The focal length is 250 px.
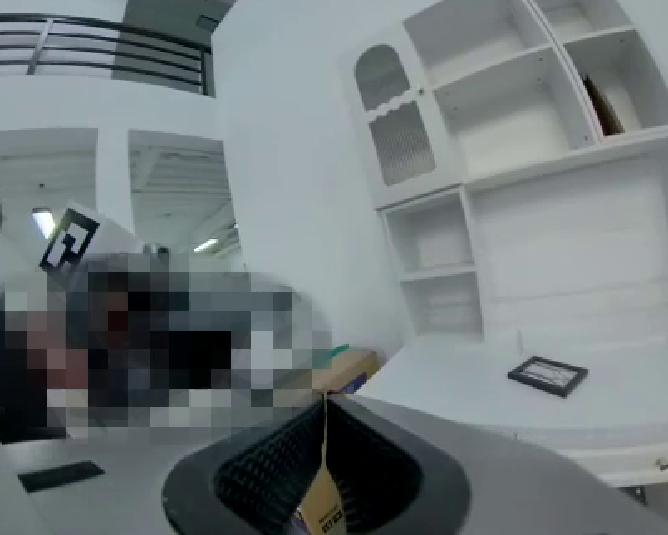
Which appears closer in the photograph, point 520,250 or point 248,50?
point 520,250

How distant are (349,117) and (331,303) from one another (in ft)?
3.218

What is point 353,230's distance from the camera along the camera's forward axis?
1.219 metres

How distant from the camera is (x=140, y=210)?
2.787 meters

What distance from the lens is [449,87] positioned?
0.665 metres

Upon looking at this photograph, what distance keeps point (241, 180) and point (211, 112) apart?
83.8 cm

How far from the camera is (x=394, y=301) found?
1.135 meters

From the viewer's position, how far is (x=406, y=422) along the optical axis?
8.0 cm

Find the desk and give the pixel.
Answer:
(625, 409)

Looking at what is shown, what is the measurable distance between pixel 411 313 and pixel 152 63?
3.173 meters

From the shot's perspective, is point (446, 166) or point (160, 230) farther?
point (160, 230)

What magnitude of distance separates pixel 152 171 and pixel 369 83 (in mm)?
2432

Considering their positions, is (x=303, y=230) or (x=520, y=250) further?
(x=303, y=230)

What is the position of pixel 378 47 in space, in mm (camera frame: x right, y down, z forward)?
(168, -808, 735)

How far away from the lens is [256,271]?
5.885 feet

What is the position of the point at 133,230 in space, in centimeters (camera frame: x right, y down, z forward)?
(-126.4, -23.7, 130.9)

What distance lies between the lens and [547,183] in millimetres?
712

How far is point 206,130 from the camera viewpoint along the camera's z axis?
183.4 cm

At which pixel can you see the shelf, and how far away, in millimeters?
(527,110), 689 millimeters
